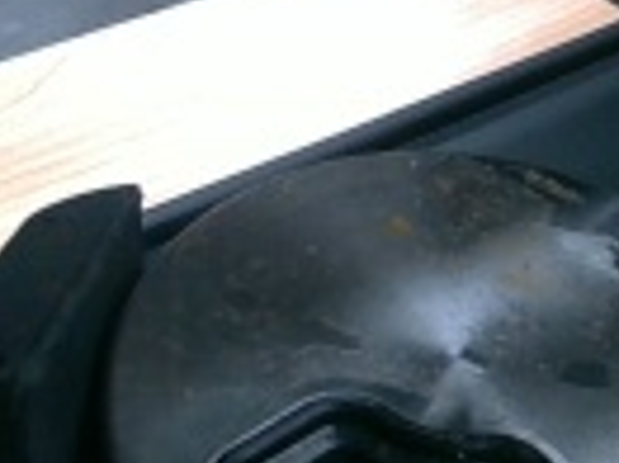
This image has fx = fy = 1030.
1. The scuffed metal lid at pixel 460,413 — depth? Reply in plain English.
Somewhere near 7.1 cm.
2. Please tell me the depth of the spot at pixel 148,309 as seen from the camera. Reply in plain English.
Looks like 8.3 cm.
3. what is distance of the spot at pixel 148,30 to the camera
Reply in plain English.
Roughly 37.8 cm from the viewpoint.
